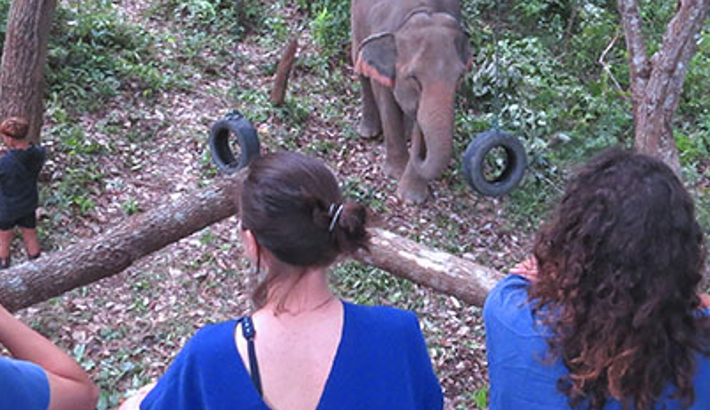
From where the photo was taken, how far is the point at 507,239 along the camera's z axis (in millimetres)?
7512

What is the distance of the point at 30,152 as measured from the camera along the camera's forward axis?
6176 millimetres

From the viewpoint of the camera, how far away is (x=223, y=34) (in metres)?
9.92

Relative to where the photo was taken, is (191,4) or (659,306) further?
(191,4)

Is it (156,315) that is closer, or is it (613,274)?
(613,274)

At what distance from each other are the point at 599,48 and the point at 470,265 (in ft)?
20.7

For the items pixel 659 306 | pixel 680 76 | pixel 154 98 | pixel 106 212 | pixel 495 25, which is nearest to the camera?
pixel 659 306

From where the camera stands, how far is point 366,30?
8.73m

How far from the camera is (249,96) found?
8.89 meters

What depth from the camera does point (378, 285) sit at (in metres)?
6.69

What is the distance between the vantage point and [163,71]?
30.0ft

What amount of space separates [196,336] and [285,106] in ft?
20.5

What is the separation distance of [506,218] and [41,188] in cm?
356

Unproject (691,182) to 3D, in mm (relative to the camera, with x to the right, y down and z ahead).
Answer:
(3050, -203, 8408)

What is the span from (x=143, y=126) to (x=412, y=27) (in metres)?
2.45

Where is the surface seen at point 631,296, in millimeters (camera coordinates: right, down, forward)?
(708, 232, 2381)

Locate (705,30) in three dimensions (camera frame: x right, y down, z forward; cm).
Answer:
(408, -203, 1084)

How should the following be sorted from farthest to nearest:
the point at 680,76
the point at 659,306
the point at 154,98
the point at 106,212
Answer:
the point at 154,98 → the point at 106,212 → the point at 680,76 → the point at 659,306

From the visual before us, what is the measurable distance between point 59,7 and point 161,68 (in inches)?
41.8

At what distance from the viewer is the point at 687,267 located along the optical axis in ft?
7.95

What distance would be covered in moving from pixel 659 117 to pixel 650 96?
143 mm

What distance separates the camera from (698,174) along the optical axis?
859 centimetres
